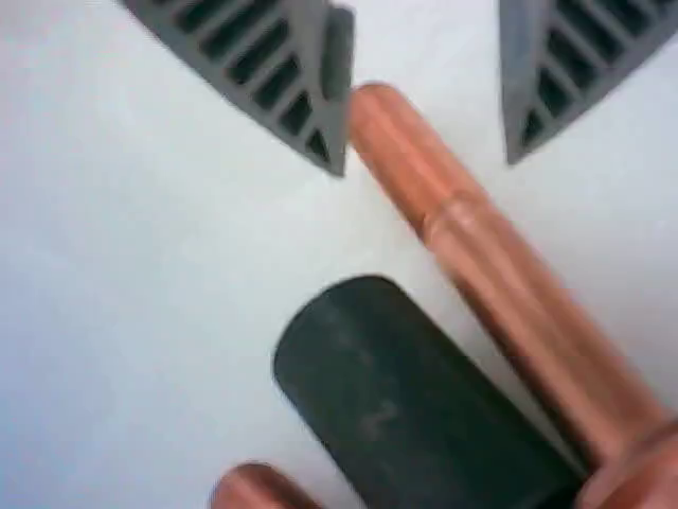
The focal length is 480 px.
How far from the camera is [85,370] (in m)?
0.134

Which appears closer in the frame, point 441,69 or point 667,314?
point 441,69

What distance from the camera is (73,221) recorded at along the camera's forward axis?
11.7cm

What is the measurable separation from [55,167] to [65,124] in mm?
10

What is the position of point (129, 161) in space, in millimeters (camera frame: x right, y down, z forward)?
(-47, -20, 115)

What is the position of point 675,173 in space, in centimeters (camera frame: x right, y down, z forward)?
(10.8, -2.3, 15.0)

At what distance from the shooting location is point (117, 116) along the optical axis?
11.0 centimetres

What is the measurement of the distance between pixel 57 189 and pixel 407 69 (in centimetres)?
8.8

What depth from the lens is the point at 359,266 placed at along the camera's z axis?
0.139m

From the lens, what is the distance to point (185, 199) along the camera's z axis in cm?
12.1

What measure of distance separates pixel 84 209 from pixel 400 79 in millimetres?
83

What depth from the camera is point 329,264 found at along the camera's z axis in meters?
0.137

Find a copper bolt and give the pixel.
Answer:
(498,287)

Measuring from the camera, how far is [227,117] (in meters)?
0.115

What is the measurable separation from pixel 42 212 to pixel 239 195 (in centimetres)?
4.6

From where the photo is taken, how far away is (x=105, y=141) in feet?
0.366

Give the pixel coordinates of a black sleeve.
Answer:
[413,414]

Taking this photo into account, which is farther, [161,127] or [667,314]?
[667,314]

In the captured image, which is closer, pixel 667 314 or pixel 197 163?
pixel 197 163
